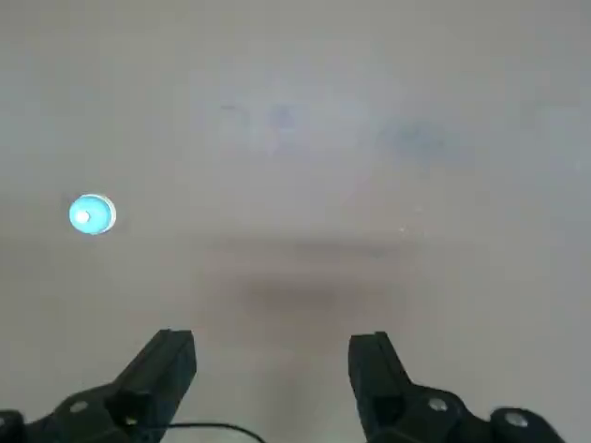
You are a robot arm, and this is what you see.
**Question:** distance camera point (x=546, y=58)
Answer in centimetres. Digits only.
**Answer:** 54.4

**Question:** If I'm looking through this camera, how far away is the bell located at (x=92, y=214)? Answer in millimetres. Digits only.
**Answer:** 545

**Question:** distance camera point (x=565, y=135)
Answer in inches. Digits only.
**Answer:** 22.0

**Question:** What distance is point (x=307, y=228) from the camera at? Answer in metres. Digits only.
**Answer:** 0.581

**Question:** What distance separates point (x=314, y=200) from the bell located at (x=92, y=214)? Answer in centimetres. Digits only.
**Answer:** 33.8

